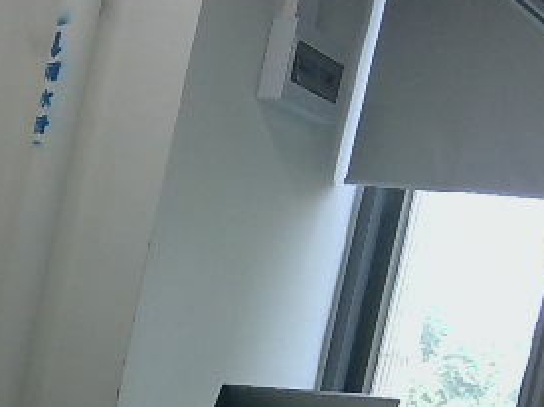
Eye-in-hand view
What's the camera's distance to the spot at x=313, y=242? Approx. 3.03 m
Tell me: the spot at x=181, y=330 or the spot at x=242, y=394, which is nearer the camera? The spot at x=242, y=394
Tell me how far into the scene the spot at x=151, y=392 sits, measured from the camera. Approx. 2.52 m
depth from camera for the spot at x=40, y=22 Approx. 2.90 m
